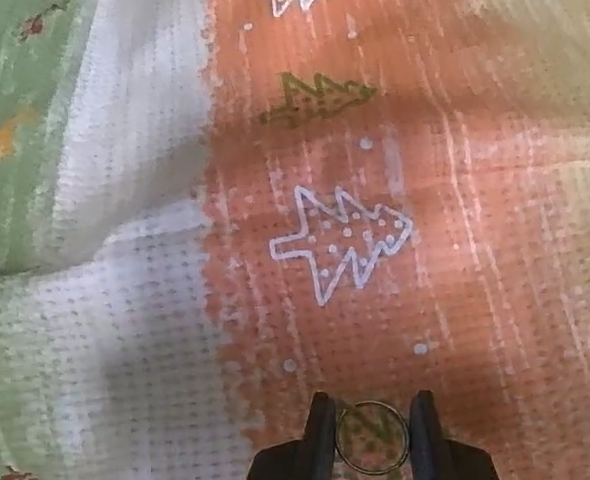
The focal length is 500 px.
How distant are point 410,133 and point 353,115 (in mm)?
23

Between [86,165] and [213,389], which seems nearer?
[213,389]

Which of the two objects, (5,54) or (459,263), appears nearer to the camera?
(459,263)

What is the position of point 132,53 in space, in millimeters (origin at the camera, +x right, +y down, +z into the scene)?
(-74, -83, 203)

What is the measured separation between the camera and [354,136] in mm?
151

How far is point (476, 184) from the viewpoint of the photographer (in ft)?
0.486

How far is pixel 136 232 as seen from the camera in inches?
6.00

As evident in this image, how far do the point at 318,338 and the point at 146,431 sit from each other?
0.061 m

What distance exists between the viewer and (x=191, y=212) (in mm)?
152

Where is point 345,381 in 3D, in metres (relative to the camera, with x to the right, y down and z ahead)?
(0.014, 0.040, 0.137)

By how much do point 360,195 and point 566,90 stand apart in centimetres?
8.6

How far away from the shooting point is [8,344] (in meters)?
0.149

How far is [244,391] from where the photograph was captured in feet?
0.458

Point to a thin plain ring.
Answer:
(373, 439)

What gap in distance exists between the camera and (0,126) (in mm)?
204

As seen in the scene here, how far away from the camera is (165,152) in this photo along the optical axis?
0.179m

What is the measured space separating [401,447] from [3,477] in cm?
14.1

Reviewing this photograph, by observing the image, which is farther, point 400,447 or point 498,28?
point 498,28

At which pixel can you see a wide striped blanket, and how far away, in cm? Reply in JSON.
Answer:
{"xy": [523, 159], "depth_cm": 14.5}
